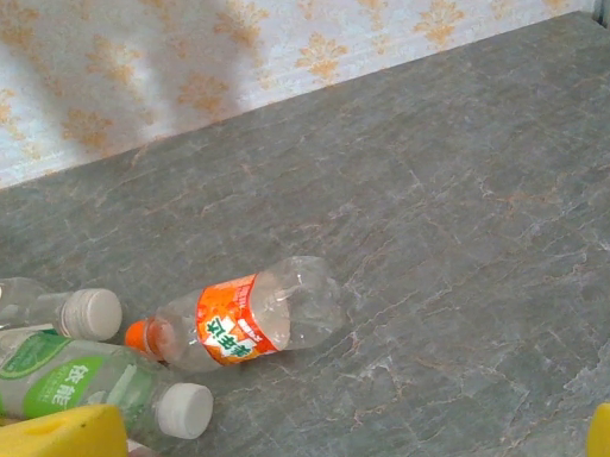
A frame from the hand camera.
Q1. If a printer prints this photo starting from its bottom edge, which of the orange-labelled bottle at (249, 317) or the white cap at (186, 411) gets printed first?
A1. the white cap

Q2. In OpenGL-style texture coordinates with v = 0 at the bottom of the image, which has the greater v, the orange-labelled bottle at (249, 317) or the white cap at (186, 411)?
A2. the orange-labelled bottle

